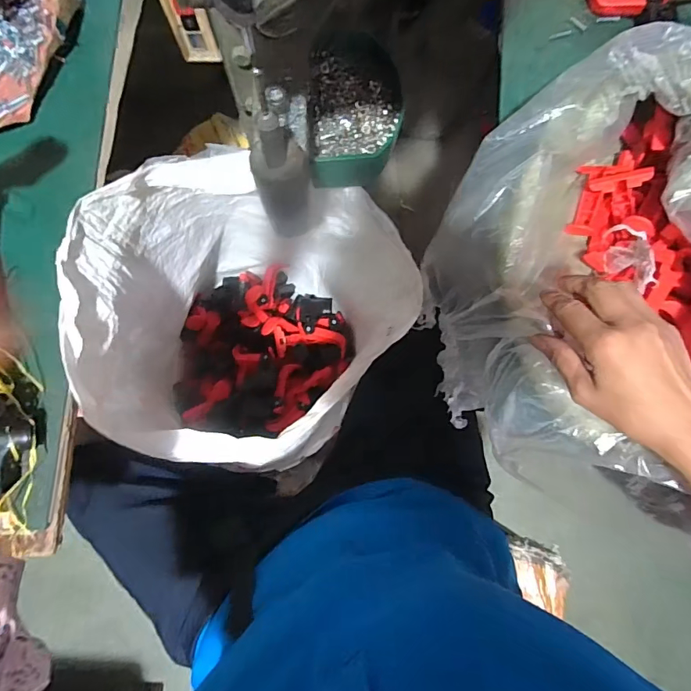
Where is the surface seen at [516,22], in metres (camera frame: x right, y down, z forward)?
(0.190, -0.362, 0.486)

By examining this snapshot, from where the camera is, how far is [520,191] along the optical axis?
0.406m

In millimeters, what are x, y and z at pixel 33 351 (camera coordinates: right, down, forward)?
(-311, 5, 434)

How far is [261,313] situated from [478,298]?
42.5 centimetres

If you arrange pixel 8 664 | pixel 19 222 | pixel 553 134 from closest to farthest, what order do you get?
1. pixel 8 664
2. pixel 553 134
3. pixel 19 222

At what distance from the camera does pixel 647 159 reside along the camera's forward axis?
1.484ft

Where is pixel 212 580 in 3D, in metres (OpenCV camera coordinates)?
(-0.141, 0.246, 0.467)

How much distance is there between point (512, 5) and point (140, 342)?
1.941ft

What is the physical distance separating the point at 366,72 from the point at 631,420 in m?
0.376

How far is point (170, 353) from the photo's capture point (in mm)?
702

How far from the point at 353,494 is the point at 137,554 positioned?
26.2 cm

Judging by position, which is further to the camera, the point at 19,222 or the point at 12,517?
the point at 19,222

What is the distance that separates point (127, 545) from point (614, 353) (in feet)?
1.770

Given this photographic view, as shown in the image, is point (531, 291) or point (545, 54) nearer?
point (531, 291)

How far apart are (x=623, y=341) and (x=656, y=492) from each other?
0.178m

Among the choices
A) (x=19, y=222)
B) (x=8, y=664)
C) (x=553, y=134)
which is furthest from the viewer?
(x=19, y=222)

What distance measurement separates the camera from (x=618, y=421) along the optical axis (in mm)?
313

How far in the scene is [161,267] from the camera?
0.583m

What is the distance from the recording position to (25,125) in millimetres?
448

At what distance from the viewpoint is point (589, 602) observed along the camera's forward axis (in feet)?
3.791

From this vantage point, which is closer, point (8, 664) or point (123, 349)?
point (8, 664)

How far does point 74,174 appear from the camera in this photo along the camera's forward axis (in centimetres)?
46.0

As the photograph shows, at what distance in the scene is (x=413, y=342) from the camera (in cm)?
55.0
